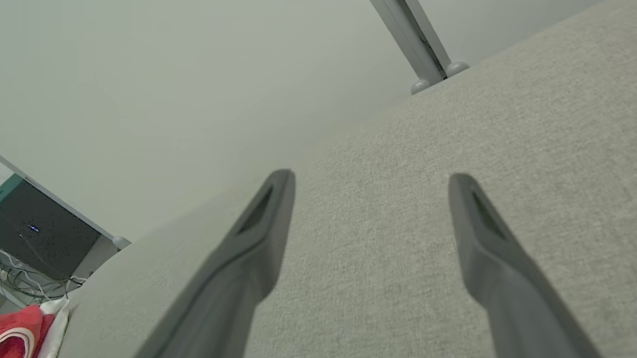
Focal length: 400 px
Quick one: depth of the spot at 130,57 (centimeters)? Round it.
78
From where this photo was taken, how far away is the spot at 164,185 (centimeters)? Round it.
101
how far is the spot at 220,102 from the spot at 121,281 in real life
Report lengths in centimeters. Round it.
38
